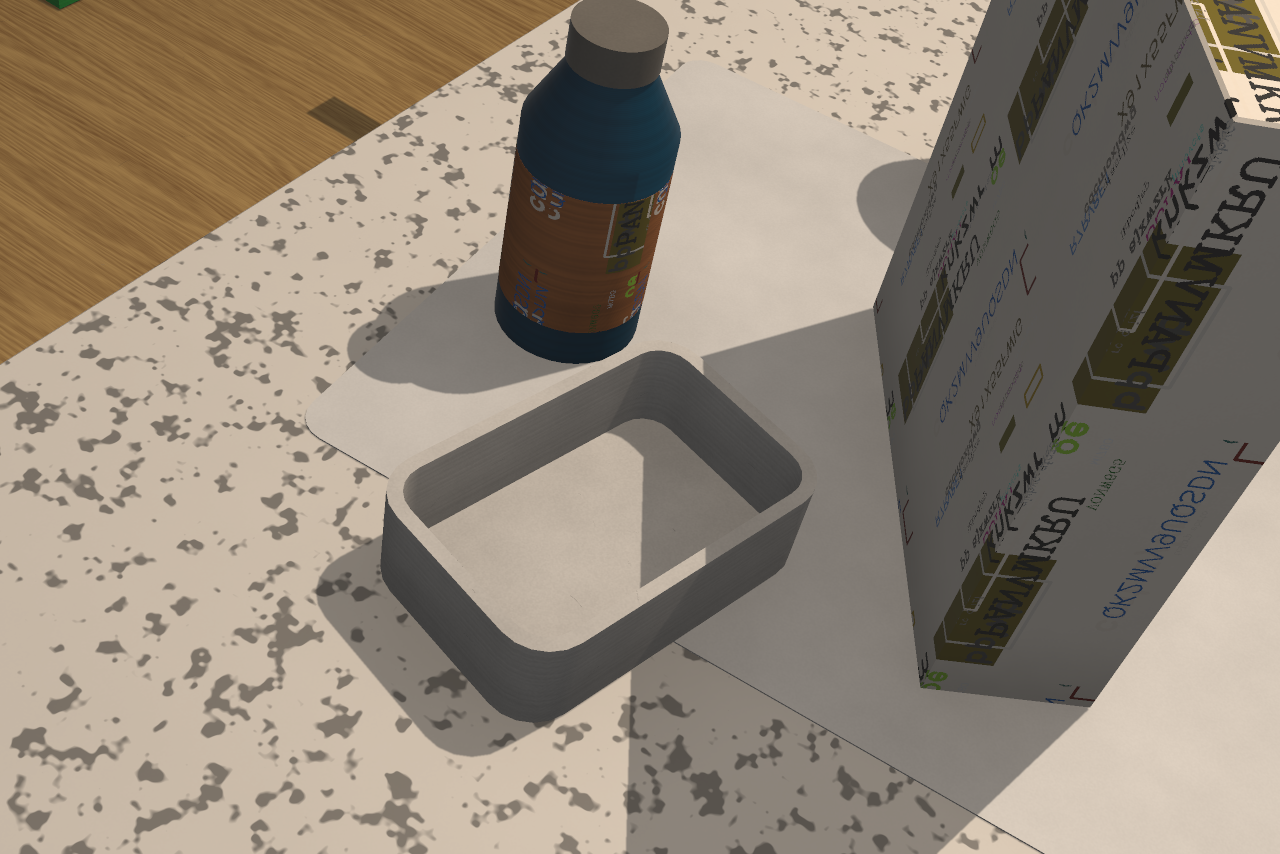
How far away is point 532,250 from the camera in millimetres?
499

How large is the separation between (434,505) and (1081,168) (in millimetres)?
208

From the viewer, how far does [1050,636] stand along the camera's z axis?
17.32 inches

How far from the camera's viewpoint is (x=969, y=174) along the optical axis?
1.572 feet

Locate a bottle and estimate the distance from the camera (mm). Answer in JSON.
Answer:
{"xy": [589, 188], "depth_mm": 473}

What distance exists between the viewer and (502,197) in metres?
0.584

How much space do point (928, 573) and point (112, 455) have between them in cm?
25.3

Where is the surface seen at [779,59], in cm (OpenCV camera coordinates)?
(6.2, -16.4, 68.2)

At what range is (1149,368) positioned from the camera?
0.360 metres

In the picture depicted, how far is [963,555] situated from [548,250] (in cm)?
16.5

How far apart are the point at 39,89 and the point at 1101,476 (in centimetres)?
139.1

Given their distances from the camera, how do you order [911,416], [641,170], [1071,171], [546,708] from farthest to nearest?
[911,416], [641,170], [546,708], [1071,171]

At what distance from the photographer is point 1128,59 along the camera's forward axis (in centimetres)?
36.7

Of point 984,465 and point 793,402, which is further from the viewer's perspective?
point 793,402

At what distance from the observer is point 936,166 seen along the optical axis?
0.517 metres

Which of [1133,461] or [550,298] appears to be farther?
[550,298]

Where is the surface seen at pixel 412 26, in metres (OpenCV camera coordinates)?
(-0.255, -0.449, 1.713)

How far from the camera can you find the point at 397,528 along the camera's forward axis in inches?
16.91
